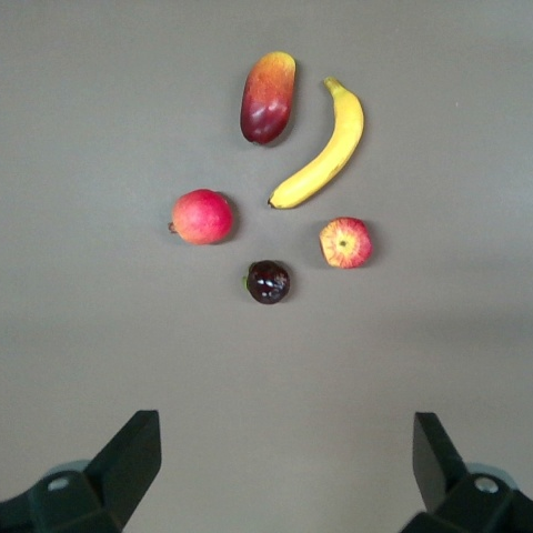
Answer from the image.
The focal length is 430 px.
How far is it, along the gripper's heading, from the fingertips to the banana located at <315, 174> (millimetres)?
420 millimetres
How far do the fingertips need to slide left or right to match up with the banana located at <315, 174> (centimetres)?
Right 1.3 centimetres
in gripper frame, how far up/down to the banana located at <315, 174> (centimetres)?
Up 15.3 centimetres
